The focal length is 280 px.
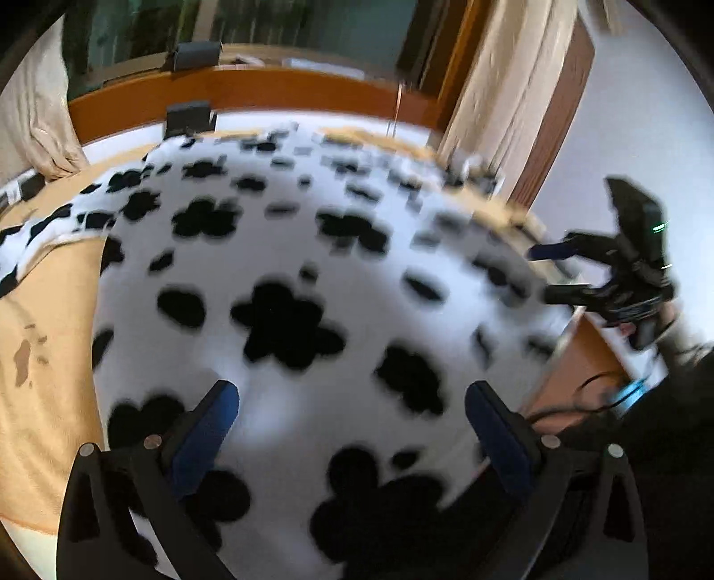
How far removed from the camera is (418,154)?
2.030 ft

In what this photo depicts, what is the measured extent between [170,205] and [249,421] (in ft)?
0.822

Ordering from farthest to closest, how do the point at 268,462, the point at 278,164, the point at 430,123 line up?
the point at 430,123 → the point at 278,164 → the point at 268,462

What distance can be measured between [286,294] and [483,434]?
154 millimetres

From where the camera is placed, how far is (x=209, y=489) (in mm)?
96

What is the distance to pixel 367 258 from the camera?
243 mm

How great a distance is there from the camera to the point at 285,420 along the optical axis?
0.133m

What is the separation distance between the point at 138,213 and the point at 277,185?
173 millimetres

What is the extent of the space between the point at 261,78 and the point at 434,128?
2.078 feet

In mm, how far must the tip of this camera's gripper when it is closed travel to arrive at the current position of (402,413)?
48

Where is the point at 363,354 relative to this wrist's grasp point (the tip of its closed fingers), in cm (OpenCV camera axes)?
(0.7, -0.3, 4.4)

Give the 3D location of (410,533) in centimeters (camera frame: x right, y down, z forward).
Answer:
(3.0, 11.8, 10.2)

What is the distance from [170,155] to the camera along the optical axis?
1.087 ft

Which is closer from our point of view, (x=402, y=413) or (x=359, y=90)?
(x=402, y=413)

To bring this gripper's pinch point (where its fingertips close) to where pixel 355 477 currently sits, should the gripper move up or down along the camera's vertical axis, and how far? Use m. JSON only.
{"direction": "down", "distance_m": 0.054}

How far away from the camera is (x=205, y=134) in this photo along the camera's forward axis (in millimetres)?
455

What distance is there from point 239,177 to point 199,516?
356 mm

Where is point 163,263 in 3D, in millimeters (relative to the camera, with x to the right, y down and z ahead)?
(-153, -33, 183)

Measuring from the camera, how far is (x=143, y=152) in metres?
0.361

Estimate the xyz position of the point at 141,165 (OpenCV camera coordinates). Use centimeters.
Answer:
(-33.3, -21.8, 29.8)

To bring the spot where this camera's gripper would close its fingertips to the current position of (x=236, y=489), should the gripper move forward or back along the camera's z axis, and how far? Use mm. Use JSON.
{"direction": "back", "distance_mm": 30}

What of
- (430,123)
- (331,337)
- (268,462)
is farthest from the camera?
(430,123)

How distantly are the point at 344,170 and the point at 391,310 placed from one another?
27.9cm

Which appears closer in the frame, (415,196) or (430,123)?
(415,196)

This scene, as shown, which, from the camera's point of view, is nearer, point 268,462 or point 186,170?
point 268,462

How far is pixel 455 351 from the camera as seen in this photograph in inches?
7.64

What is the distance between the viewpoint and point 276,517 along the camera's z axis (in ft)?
0.317
